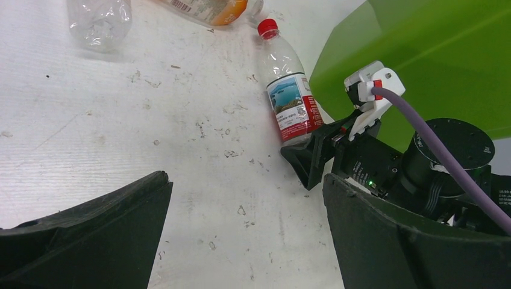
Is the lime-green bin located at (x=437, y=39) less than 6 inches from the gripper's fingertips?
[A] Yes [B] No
B
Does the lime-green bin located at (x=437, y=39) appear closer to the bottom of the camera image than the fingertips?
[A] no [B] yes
A
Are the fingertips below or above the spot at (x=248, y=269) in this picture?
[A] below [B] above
B
